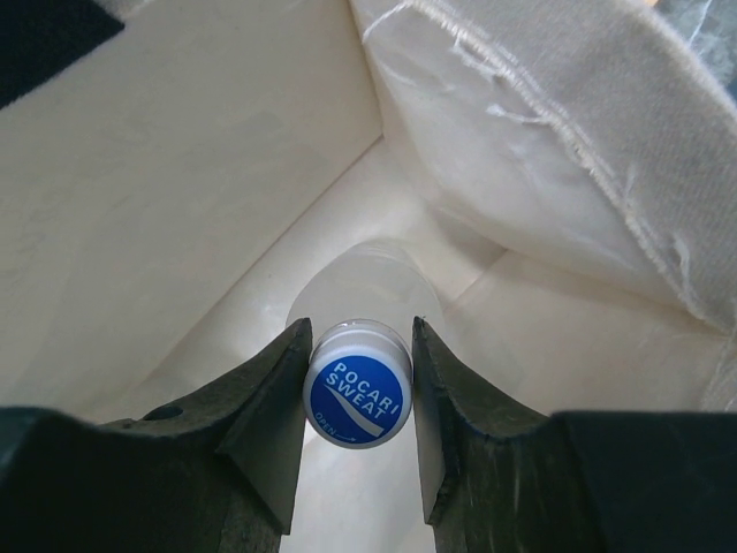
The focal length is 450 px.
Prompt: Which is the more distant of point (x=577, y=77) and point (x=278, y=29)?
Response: Point (x=278, y=29).

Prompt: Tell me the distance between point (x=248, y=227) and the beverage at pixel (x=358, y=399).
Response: ~18.3 centimetres.

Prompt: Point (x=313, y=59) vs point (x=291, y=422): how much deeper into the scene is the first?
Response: ~4.1 centimetres.

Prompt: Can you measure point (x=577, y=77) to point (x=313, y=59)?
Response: ~10.2 centimetres.

